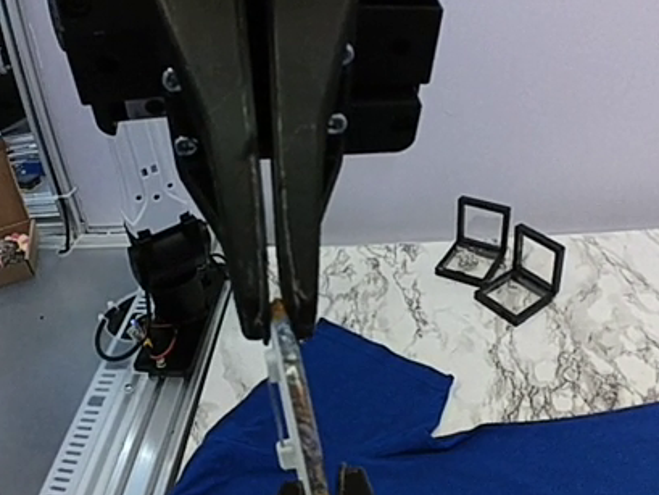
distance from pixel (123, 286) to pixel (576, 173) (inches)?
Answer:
~26.2 in
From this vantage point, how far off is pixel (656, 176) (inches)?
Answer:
~29.6 in
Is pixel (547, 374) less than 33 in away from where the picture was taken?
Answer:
yes
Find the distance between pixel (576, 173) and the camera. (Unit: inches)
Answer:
~29.9 in
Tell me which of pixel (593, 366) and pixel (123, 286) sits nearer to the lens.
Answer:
pixel (593, 366)
